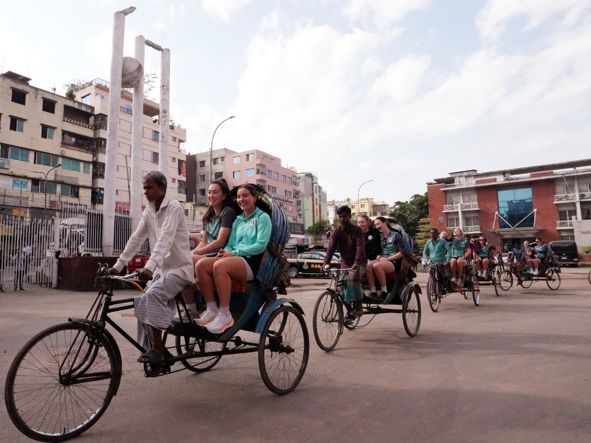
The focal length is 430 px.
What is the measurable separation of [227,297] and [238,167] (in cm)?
6665

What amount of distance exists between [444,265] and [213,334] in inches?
281

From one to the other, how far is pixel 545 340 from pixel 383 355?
2.51m

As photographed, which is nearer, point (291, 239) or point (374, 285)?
point (374, 285)

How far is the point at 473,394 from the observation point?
380cm

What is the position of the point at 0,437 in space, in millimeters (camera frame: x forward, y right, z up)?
(2929, -2042, -1496)

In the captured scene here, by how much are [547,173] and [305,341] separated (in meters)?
52.0

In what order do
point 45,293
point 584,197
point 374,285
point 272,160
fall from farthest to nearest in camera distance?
point 272,160 > point 584,197 > point 45,293 > point 374,285

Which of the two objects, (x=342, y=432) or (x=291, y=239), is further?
(x=291, y=239)

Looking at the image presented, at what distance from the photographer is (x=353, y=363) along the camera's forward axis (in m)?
4.96

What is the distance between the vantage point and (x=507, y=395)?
148 inches

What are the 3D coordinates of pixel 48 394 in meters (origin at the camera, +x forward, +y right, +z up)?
(3.11, -1.81, -1.27)

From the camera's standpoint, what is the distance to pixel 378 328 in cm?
733

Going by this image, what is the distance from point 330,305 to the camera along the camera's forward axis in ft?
19.0

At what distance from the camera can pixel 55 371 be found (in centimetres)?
296

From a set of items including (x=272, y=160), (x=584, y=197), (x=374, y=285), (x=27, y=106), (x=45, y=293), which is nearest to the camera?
(x=374, y=285)

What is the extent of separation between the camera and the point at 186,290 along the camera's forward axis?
3.96m

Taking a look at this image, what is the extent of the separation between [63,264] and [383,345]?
1347 centimetres

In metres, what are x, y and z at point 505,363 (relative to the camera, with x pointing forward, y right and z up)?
(4.79, 2.33, -1.58)

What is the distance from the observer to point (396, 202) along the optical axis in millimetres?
70007

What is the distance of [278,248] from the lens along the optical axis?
13.9 feet

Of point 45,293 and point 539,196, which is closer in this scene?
point 45,293

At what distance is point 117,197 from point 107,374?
4479cm
